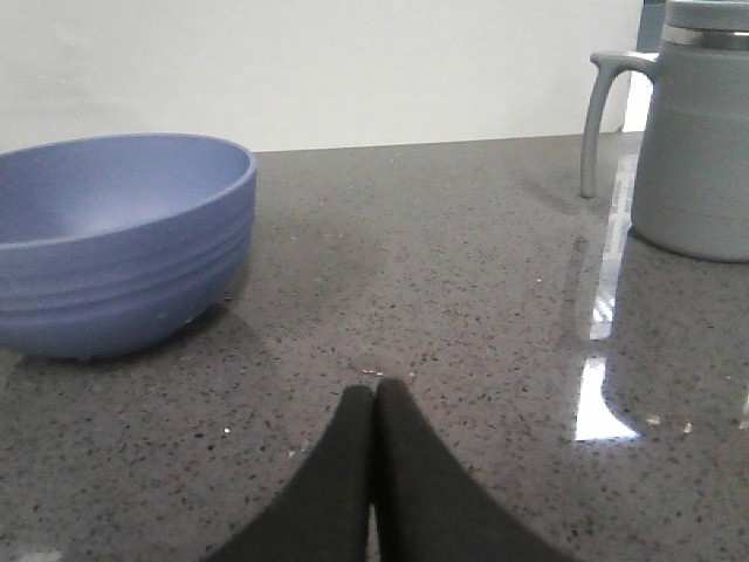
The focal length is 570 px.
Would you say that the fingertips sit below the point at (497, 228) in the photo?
Yes.
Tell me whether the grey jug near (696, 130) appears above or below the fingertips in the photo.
Above.
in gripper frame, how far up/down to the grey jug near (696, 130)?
Up by 1.3 inches.
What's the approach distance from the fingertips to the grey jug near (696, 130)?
8.1 inches.
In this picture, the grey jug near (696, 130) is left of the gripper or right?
Right.
